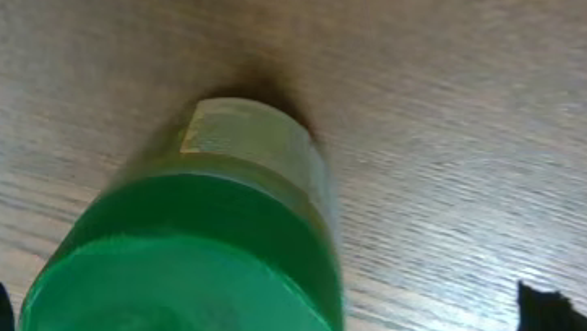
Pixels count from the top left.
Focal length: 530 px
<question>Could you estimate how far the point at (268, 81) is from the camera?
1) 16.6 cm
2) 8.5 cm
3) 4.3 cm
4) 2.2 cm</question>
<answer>1) 16.6 cm</answer>
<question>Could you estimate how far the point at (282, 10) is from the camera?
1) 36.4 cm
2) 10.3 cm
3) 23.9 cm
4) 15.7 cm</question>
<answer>4) 15.7 cm</answer>
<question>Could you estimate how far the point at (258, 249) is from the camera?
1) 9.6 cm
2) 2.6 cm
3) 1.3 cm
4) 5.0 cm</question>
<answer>1) 9.6 cm</answer>
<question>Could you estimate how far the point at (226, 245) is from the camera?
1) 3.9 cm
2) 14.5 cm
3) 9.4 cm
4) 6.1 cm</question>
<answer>3) 9.4 cm</answer>
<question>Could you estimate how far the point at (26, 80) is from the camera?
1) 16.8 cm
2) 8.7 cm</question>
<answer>1) 16.8 cm</answer>
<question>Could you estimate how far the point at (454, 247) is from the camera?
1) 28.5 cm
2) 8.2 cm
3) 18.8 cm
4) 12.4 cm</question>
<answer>3) 18.8 cm</answer>
